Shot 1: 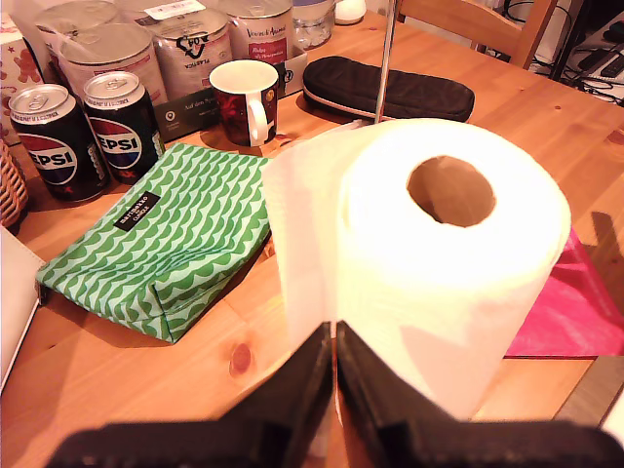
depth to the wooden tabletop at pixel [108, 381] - 35.3 centimetres
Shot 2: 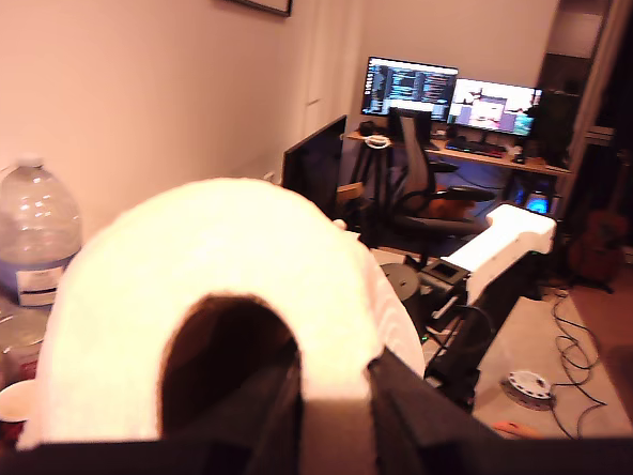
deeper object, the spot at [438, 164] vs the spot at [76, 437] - the spot at [438, 164]
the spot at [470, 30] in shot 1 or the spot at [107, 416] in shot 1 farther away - the spot at [470, 30] in shot 1
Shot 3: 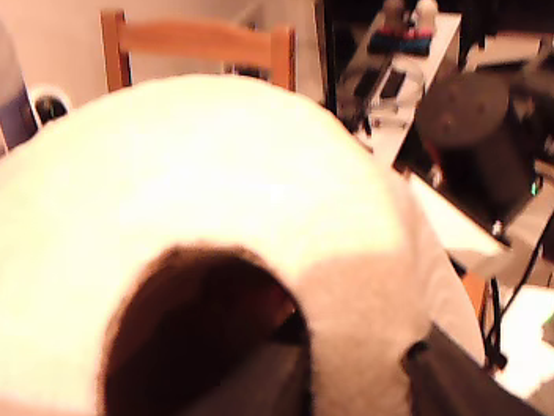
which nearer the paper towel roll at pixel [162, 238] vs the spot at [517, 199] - the paper towel roll at pixel [162, 238]
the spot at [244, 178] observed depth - 10.7 centimetres
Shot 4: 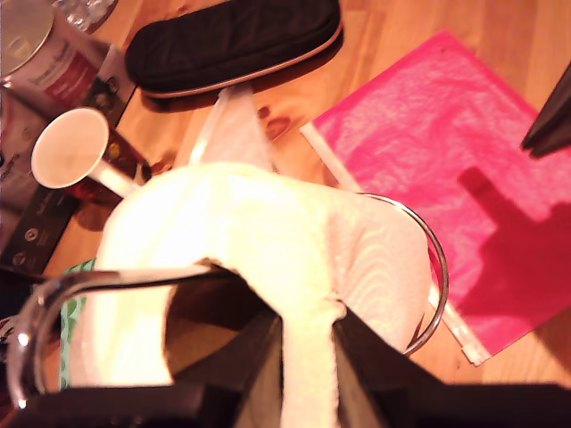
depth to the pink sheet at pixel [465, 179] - 34.4 centimetres
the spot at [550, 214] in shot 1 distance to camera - 16.8 centimetres
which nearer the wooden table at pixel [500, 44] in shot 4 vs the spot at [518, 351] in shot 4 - the spot at [518, 351] in shot 4
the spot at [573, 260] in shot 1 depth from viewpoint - 44.0 centimetres
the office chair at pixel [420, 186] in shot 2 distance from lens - 267.4 centimetres
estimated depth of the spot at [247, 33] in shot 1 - 57.3 centimetres
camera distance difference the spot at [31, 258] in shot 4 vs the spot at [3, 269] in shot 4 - 7.3 centimetres
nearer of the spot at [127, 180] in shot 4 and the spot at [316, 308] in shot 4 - the spot at [316, 308] in shot 4
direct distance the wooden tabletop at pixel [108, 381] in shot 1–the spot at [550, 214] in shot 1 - 33.8 centimetres
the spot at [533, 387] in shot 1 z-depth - 35.2 centimetres
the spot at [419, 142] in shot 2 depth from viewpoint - 273.6 centimetres
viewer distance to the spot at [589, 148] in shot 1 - 57.3 centimetres
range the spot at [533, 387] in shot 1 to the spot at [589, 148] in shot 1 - 36.9 centimetres
